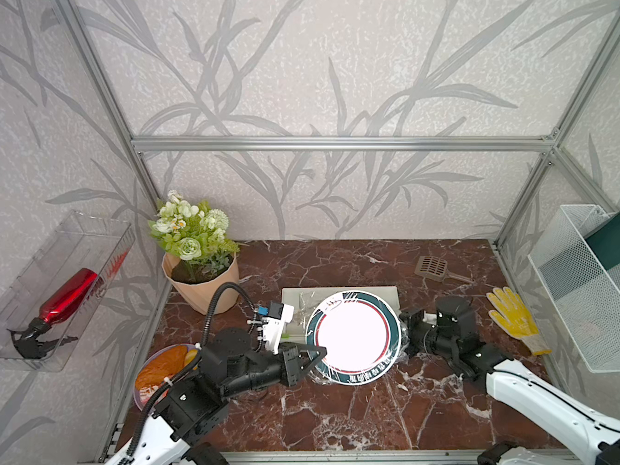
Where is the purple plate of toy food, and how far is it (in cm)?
(154, 374), 87.0 cm
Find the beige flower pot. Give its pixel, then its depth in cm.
(192, 280), 97.0 cm
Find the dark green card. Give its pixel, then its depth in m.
(614, 238), 0.745 m
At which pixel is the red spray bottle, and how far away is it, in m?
(73, 292), 0.653 m
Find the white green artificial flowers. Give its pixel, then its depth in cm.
(187, 231), 85.4 cm
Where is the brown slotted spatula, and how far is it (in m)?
(432, 267), 1.132 m
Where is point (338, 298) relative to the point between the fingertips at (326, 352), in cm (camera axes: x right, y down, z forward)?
2.3, -10.4, -0.7
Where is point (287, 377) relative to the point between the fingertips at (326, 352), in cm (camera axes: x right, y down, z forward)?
-6.6, 2.2, -8.5
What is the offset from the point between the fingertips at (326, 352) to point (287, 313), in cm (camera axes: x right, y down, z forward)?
-7.2, -7.8, -3.7
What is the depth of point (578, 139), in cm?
90.5
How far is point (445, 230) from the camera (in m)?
1.25
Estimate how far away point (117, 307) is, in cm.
93.5
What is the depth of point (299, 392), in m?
0.89
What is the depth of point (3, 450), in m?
0.61
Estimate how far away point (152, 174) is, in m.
1.04
